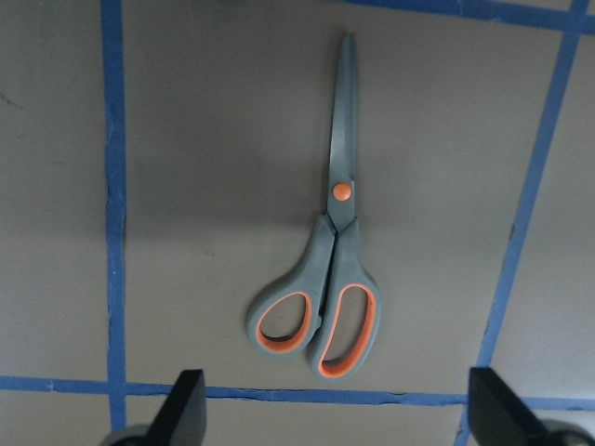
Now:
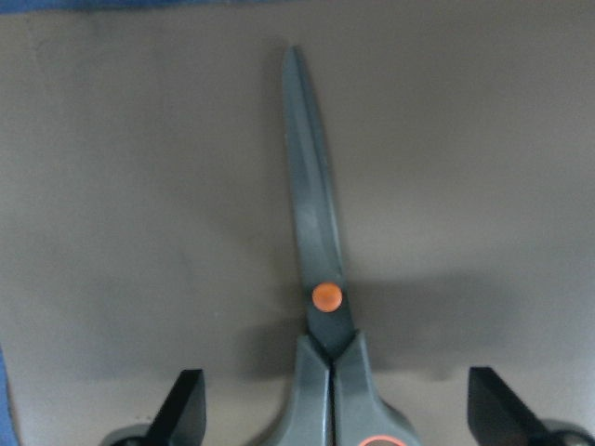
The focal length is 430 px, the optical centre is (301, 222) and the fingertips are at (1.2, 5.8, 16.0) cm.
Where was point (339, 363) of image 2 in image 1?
[341, 235]
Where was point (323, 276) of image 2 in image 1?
[341, 178]
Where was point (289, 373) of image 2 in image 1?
[309, 236]
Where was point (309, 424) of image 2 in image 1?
[316, 270]
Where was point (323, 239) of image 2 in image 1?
[346, 156]
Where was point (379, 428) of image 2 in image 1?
[357, 279]
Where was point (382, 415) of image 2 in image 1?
[360, 271]
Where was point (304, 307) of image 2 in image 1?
[326, 195]
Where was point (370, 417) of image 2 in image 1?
[353, 272]
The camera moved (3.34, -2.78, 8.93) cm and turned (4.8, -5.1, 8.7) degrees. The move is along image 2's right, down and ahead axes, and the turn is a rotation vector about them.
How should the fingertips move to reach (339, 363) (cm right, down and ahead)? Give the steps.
Match in image 1: (341, 235)
Lens distortion: small
Without the rotation = (341, 235) rotated by (-4.8, 5.1, -8.7) degrees = (385, 262)
Disparity in y = 262 - 363 = -101 px
Pixels from centre = 262 - 222 = 40 px
Depth = (focal length * move down - pixels from centre * move ahead) / disparity = (430 * (-2.78) - 40 * 8.93) / (-101) = (-1195.4 - 357.2) / (-101) = -1552.6 / (-101) = 15.4 cm
Right of the camera = (x - centre x) * depth / focal length = (339 - 301) * 15.4 / 430 = 1.4 cm
Down from the camera = (y - centre y) * depth / focal length = (363 - 222) * 15.4 / 430 = 5.0 cm
From the fingertips = (right, down, depth) - fingertips = (1.4, 5.0, 15.4) - (1.2, 5.8, 16.0) = (0.2, -0.8, -0.6) cm
Between the fingers? yes
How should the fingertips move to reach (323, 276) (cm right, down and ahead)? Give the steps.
Match in image 1: (341, 178)
Lens distortion: small
Without the rotation = (341, 178) rotated by (-4.8, 5.1, -8.7) degrees = (375, 205)
Disparity in y = 205 - 276 = -71 px
Pixels from centre = 205 - 222 = -17 px
Depth = (focal length * move down - pixels from centre * move ahead) / disparity = (430 * (-2.78) - (-17) * 8.93) / (-71) = (-1195.4 - (-151.81)) / (-71) = -1043.59 / (-71) = 14.7 cm
Right of the camera = (x - centre x) * depth / focal length = (323 - 301) * 14.7 / 430 = 0.8 cm
Down from the camera = (y - centre y) * depth / focal length = (276 - 222) * 14.7 / 430 = 1.8 cm
From the fingertips = (right, down, depth) - fingertips = (0.8, 1.8, 14.7) - (1.2, 5.8, 16.0) = (-0.4, -4.0, -1.3) cm
Between the fingers? no
